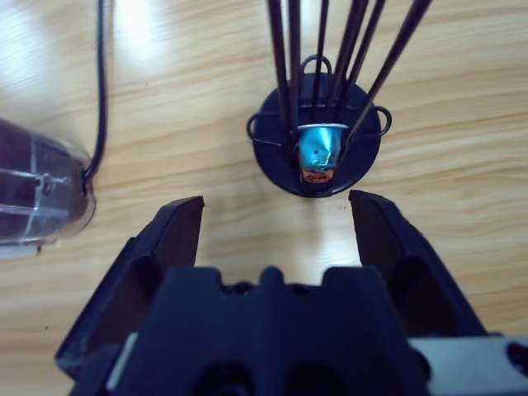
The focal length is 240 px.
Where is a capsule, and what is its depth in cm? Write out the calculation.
Location: (318, 153)
Edge pixels: (299, 153), (339, 153)
Apparent size = 339 - 299 = 40 px
True size ≈ 2.5 cm
Depth = focal length × true size / apparent size = 240 × 2.5 / 40 = 15.0 cm
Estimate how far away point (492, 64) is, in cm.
20.8
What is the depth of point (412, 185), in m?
0.209
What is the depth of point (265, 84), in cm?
22.9
